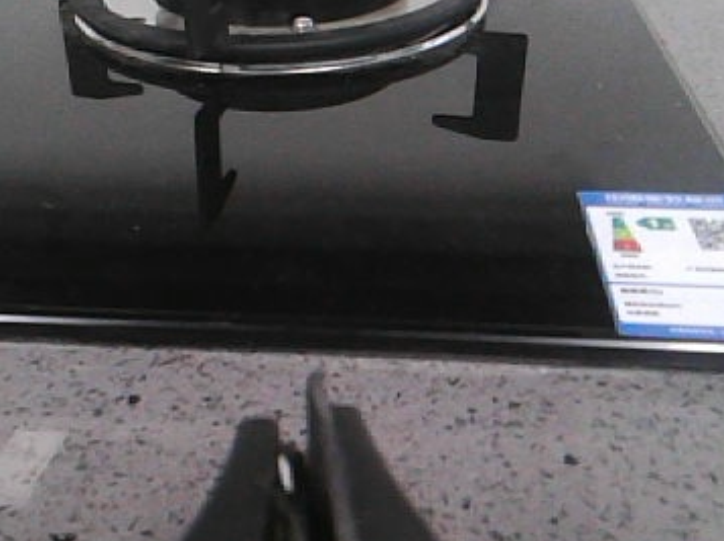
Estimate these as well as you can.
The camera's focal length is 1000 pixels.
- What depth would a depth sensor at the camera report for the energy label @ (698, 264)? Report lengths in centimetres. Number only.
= 25.4
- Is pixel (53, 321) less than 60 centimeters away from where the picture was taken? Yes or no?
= yes
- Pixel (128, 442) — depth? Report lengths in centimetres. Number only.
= 20.7
